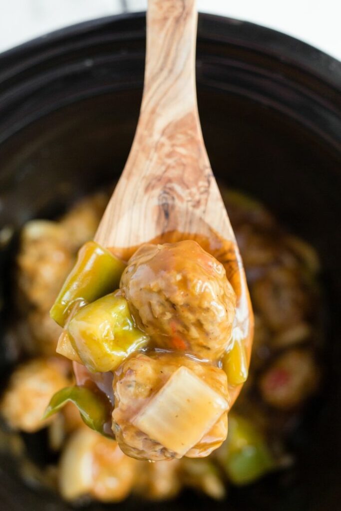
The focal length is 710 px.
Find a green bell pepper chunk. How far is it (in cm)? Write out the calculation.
Position in the image: (87, 280)
Opposite edges: (52, 319), (112, 253)
Size in the image = √((112 - 52)² + (319 - 253)²) = 89 px
Actual size ≈ 2.3 cm
Distance from the camera = focal length × actual size / size in the image = 710 × 2.3 / 89 = 18.3 cm
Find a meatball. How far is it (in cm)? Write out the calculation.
Position in the image: (181, 298)
Opposite edges: (139, 249), (225, 348)
Size in the image = √((225 - 139)² + (348 - 249)²) = 131 px
Actual size ≈ 3.2 cm
Distance from the camera = focal length × actual size / size in the image = 710 × 3.2 / 131 = 17.3 cm
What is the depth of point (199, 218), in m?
0.199
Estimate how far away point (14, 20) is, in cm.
25.8
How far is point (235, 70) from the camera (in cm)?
21.3
